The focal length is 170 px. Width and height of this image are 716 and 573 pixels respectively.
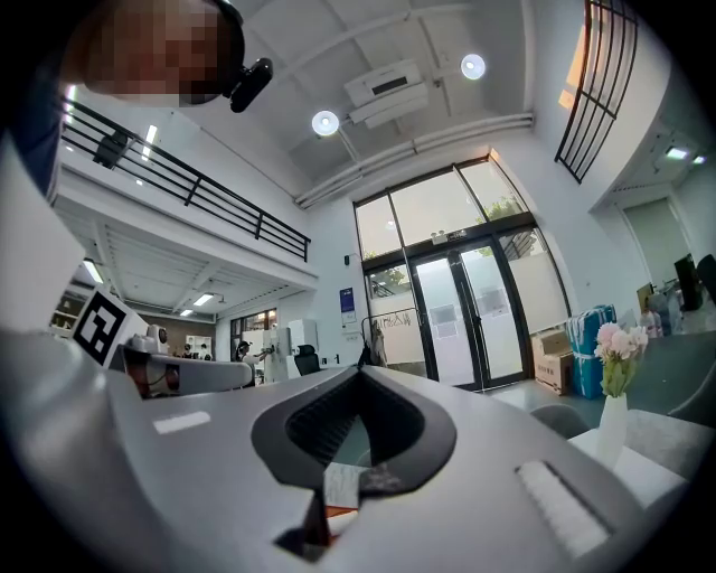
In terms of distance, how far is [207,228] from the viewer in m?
1.657

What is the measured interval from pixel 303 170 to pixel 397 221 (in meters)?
3.013

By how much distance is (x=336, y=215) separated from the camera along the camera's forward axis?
3.801m

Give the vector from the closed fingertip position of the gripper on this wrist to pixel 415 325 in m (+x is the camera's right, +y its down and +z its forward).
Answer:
(0.903, 0.640, 2.582)

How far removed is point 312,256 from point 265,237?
1.187 metres

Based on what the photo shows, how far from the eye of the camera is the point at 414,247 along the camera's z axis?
117.28 inches

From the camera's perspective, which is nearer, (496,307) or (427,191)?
(496,307)

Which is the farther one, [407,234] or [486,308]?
[407,234]

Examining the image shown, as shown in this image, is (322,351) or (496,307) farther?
(322,351)

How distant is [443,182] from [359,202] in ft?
6.478

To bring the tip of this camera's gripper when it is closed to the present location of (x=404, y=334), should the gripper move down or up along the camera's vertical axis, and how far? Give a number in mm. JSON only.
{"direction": "down", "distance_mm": 802}

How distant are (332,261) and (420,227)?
6.174 feet

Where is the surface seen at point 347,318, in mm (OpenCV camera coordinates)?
(-256, 636, 3019)

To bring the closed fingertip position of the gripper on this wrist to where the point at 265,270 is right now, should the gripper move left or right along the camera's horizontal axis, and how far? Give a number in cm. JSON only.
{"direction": "left", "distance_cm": 151.5}

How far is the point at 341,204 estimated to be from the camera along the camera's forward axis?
12.557ft

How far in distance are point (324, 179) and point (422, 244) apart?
328.0cm

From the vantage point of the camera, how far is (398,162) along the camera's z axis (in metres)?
3.231

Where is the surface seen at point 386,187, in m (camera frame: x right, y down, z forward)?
(0.583, -2.236, 3.616)

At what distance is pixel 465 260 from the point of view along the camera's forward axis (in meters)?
2.589

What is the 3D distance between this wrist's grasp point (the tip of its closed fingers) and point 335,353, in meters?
3.143

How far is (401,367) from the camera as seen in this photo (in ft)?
8.617

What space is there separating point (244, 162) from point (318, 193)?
5.927ft

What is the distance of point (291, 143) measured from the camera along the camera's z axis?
324.1 cm

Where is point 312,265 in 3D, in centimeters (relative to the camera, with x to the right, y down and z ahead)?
(-110.2, -39.7, 372.7)

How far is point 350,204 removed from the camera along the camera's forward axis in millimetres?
3810
